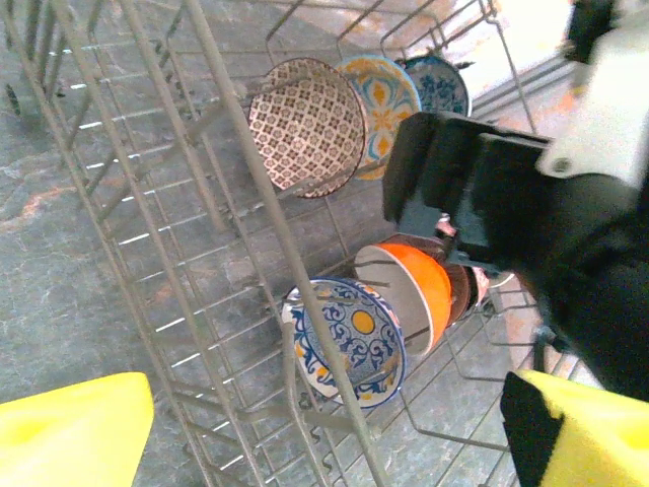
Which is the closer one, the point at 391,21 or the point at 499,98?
the point at 391,21

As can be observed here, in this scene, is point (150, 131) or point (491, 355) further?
point (491, 355)

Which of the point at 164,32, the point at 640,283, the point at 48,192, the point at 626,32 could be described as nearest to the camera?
the point at 640,283

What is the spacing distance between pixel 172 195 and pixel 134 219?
0.135 feet

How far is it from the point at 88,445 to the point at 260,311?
314mm

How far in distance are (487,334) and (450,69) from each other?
0.397m

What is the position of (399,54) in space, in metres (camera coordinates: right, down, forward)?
(0.118, -0.283, 0.590)

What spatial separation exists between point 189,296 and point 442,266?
0.772ft

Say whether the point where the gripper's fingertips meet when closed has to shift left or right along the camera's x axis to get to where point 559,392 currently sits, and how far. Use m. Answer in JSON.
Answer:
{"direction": "right", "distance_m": 0.046}

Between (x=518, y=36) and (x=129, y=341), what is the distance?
0.656 meters

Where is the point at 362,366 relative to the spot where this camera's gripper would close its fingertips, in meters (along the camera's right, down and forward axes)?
(0.039, 0.079, 0.276)

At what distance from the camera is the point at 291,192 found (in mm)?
382

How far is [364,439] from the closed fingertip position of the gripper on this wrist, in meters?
0.048

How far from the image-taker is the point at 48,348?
27.7cm

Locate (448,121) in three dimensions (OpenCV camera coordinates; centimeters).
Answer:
(5.5, -5.3, 17.1)

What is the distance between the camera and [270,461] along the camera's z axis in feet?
1.184

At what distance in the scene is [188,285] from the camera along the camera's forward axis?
0.348 m

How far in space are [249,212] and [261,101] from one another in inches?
4.18

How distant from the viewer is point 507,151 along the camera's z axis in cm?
16.2

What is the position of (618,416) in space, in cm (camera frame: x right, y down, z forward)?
(5.2, 3.0, 6.9)

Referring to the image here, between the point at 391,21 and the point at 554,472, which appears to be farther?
the point at 391,21

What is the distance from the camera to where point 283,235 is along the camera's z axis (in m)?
0.123

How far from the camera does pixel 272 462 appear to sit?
0.361 metres

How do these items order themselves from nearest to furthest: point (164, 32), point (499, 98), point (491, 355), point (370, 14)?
point (164, 32) → point (370, 14) → point (491, 355) → point (499, 98)

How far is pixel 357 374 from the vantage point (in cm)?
36.8

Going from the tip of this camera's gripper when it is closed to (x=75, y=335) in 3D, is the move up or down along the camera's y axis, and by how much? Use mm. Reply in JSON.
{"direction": "down", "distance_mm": 31}

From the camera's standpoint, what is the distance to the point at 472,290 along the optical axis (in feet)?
1.294
